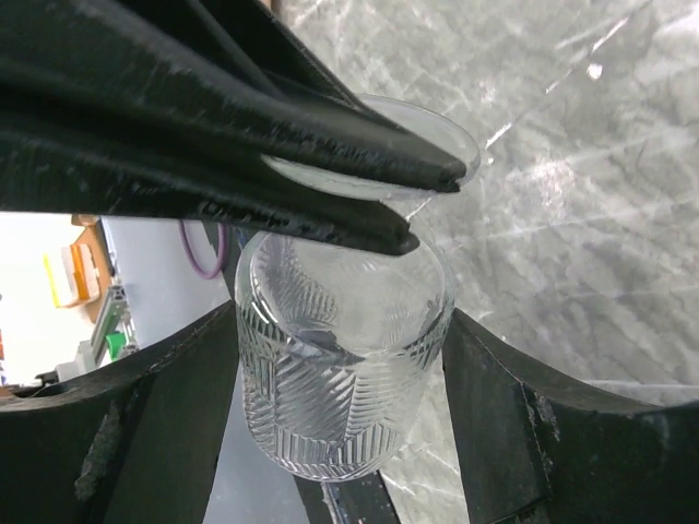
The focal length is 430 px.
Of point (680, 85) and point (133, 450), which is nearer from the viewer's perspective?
point (133, 450)

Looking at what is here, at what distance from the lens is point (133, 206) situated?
0.07m

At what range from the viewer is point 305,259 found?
124 mm

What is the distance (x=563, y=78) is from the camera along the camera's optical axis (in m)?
0.20

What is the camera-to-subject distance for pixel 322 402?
119mm

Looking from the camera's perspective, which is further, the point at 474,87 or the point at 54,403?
the point at 474,87

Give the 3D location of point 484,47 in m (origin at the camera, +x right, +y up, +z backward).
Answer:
(0.068, 0.113, -0.228)

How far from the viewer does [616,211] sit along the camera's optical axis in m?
0.19

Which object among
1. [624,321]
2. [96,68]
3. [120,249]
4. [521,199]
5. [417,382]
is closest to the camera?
[96,68]

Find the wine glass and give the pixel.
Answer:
(341, 372)

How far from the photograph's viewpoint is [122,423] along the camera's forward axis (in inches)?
2.74

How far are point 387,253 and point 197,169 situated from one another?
4.0 cm

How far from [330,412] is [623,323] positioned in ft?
0.47

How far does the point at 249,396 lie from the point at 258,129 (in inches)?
3.63

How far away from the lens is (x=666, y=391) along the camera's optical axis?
7.07 inches

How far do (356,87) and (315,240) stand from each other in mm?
246

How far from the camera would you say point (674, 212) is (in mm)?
173

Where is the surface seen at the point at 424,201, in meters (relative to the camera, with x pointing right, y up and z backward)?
(0.041, 0.036, -0.266)
